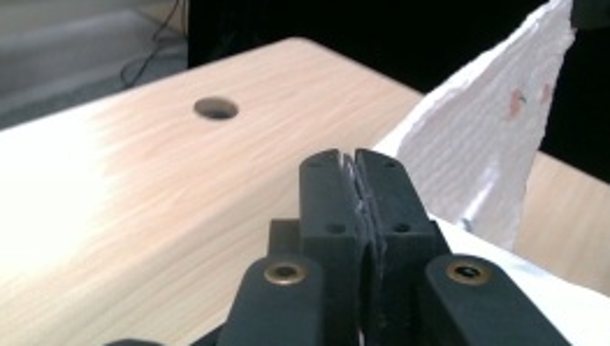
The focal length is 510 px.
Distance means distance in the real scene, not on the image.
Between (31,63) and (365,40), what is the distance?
1.27 m

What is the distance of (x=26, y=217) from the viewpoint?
38.7cm

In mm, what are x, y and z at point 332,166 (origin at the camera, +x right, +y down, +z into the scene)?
(6, -1, 102)

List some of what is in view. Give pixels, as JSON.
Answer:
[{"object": "cloth", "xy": [490, 131]}]

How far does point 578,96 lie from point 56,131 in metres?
1.04

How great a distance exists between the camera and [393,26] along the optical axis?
124.5cm

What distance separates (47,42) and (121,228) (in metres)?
1.87

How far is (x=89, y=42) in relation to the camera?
201.8 cm

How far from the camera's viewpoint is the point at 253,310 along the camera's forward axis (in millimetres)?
64

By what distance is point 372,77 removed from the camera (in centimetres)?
69.6

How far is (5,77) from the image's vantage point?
1.72m

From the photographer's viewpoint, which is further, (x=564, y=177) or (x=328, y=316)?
(x=564, y=177)

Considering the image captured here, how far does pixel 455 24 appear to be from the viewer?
1147mm

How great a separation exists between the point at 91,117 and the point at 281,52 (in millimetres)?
298

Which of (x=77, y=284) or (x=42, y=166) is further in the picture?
(x=42, y=166)

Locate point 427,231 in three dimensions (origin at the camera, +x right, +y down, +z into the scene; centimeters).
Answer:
(1.9, 0.9, 7.8)

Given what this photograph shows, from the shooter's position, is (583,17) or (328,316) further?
(583,17)

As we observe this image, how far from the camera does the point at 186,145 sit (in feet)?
1.63
